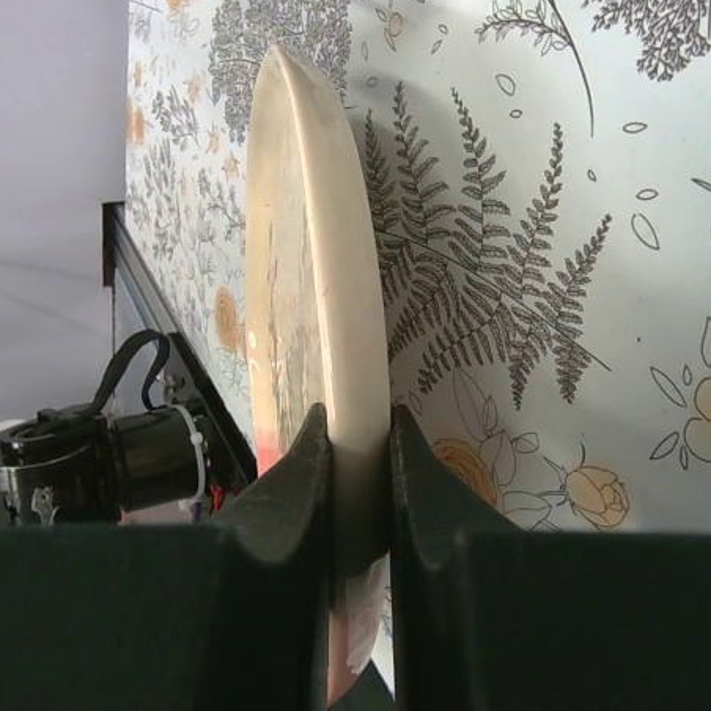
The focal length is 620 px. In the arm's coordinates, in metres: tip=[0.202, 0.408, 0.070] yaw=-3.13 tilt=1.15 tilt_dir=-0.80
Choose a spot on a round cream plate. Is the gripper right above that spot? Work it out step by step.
Round cream plate: pixel (337, 326)
Spot straight below the gripper: (521, 392)
Error right in the image ≈ 0.020 m, after correcting for the viewing angle (in raw pixels, the point is left of the landing spot)
Error up in the image ≈ 0.027 m
Image right, in the arm's axes = (cos(yaw), sin(yaw)) = (cos(-3.13), sin(-3.13)) = (-1.000, -0.012)
Image up, in the arm's axes = (-sin(yaw), cos(yaw)) = (0.012, -1.000)
Move = error right × image right + error up × image up = 0.020 × (-1.000, -0.012) + 0.027 × (0.012, -1.000) = (-0.020, -0.027) m
Goal = tip + move = (0.202, 0.408) + (-0.020, -0.027) = (0.182, 0.381) m
Distance to move = √((-0.020)² + (-0.027)²) = 0.034 m
Lined up (within 0.02 m)? 0.034 ≥ 0.02, so no
